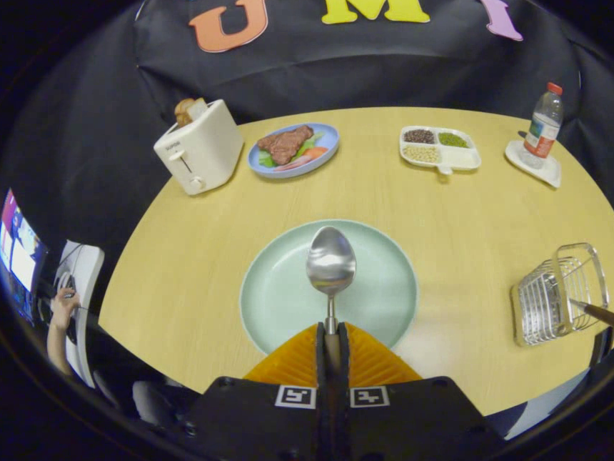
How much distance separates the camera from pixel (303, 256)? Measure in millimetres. 298 mm
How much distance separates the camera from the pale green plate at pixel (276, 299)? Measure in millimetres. 267 mm
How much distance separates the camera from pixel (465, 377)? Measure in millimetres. 143 mm
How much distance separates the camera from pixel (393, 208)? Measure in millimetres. 328 mm
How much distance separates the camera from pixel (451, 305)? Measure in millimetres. 208 mm
